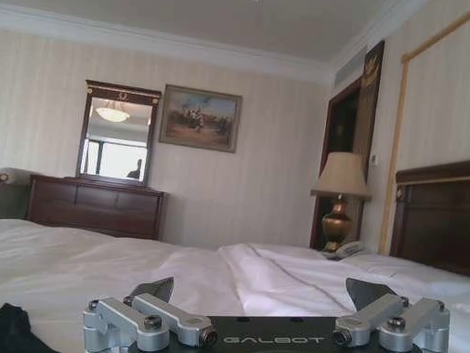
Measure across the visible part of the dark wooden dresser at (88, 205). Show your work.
Actual size ≈ 113.0 cm
Edges: (30, 197), (160, 215)
Apparent size = √((160 - 30)² + (215 - 197)²) = 131 px
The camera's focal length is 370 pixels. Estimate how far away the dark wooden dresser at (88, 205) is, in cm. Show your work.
Distance = focal length × actual size / apparent size = 370 × 113.0 / 131 = 319.2 cm
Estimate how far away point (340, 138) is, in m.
3.741
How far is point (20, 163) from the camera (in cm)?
353.8
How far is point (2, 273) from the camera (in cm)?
83.5
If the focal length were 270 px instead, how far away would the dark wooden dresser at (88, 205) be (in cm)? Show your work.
Distance = focal length × actual size / apparent size = 270 × 113.0 / 131 = 232.9 cm
